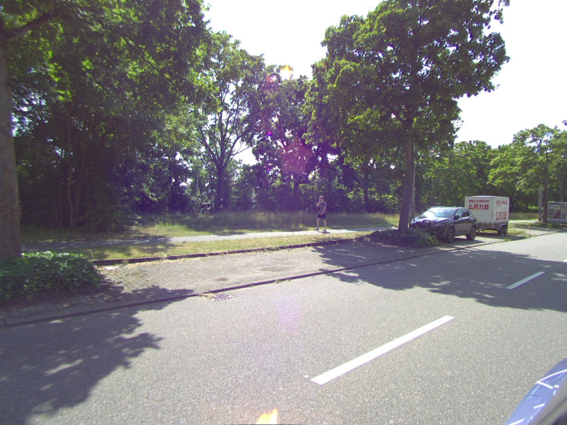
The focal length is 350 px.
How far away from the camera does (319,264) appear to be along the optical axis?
9.44m

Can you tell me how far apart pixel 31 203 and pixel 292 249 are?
1086 cm

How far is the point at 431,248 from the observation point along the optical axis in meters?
13.7

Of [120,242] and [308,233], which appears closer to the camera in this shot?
[120,242]

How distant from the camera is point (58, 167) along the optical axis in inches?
477

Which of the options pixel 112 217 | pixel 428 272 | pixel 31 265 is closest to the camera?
pixel 31 265

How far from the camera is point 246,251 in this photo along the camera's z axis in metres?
10.6

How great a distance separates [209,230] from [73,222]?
18.3 ft

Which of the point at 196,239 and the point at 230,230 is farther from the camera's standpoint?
the point at 230,230

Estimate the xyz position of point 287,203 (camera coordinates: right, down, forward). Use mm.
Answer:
(410, -851, 35115)

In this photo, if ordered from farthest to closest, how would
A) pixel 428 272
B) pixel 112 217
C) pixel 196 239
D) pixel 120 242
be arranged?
pixel 112 217, pixel 196 239, pixel 120 242, pixel 428 272

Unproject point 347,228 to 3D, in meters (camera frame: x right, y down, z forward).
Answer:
(3.59, 0.89, 20.12)

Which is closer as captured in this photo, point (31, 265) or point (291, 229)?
point (31, 265)

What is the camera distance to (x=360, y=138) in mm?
16367

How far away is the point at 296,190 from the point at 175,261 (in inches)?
1072

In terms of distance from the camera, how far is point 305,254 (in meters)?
10.8

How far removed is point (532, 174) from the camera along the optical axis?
3434cm

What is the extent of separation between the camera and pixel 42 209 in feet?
43.0

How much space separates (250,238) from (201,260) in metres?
4.13

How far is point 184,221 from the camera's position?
1862 centimetres

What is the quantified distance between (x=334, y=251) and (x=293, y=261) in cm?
232

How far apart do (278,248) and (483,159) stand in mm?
60549

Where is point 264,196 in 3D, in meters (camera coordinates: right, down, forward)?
(-1.97, -1.56, 36.07)
